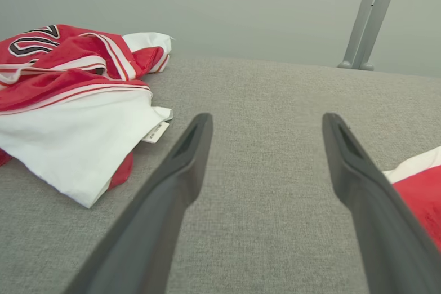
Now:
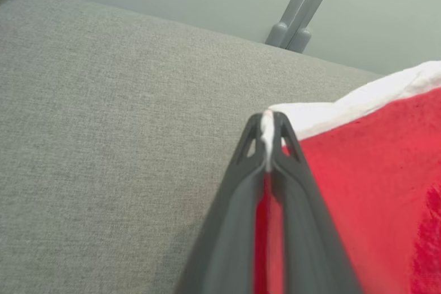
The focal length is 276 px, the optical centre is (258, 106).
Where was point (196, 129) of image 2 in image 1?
[301, 109]
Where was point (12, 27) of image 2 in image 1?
[176, 68]
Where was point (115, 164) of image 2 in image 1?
[256, 126]
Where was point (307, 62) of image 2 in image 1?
[374, 73]
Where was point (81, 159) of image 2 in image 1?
[235, 124]
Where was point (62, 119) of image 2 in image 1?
[219, 106]
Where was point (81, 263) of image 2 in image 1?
[250, 171]
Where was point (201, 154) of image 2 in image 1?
[308, 121]
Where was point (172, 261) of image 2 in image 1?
[304, 173]
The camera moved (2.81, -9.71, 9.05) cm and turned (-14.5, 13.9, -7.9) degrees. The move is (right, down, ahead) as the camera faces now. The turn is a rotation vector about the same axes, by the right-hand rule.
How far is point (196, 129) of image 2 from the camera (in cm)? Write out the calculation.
In image 1: (301, 109)
Lens distortion: small
With the camera's turn undone = (301, 109) rotated by (14.5, -13.9, 7.9) degrees = (238, 39)
Shift in y = 39 − 129 = -90 px
Pixels from centre = 39 − 106 = -67 px
Depth = (focal length × move down − pixels from centre × move ahead) ÷ shift = (276 × (-9.71) − (-67) × 9.05) ÷ (-90) = (-2679.96 − (-606.35)) ÷ (-90) = -2073.61 ÷ (-90) = 23.0 cm
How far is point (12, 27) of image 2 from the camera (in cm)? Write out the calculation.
In image 1: (176, 68)
Lens distortion: too large to triangulate
Depth ≈ 23.3 cm
